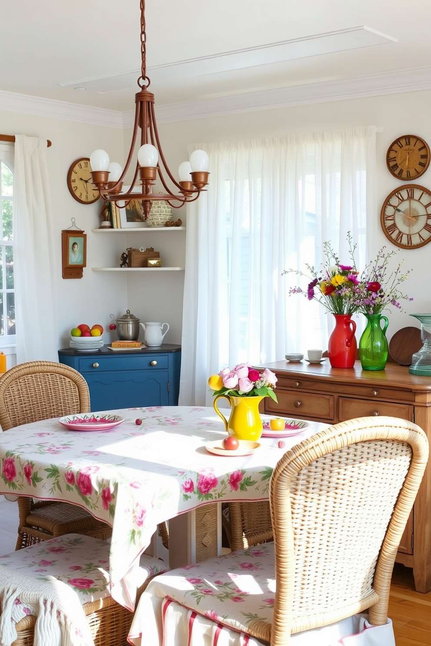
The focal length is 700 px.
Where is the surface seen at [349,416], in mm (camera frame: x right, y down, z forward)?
(653, 457, 3422)

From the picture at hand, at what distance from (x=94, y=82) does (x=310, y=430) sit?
2.77 meters

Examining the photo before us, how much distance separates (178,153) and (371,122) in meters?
1.51

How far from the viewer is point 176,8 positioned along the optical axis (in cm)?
316

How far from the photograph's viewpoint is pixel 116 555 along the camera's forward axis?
200 cm

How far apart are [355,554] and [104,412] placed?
1.48 metres

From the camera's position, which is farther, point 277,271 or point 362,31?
point 277,271

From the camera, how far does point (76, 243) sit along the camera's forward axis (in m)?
5.13

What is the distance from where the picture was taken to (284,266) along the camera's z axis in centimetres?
457

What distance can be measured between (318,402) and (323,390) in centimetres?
7

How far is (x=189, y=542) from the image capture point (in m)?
2.47

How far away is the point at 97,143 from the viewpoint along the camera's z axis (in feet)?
17.3

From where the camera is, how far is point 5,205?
4793 millimetres

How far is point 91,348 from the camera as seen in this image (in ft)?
16.3

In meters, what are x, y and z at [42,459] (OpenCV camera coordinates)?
(-0.57, 0.45, 2.33)

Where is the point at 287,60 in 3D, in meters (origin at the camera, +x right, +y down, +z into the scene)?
(0.40, -1.47, 3.96)

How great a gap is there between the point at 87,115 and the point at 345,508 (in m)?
4.09

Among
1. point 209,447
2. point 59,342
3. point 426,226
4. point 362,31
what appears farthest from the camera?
point 59,342

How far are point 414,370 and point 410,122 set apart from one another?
1.56 m

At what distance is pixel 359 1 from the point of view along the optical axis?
10.1ft

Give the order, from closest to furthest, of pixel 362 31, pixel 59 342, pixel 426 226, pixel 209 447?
pixel 209 447, pixel 362 31, pixel 426 226, pixel 59 342

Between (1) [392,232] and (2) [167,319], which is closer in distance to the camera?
(1) [392,232]

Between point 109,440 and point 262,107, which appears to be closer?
point 109,440
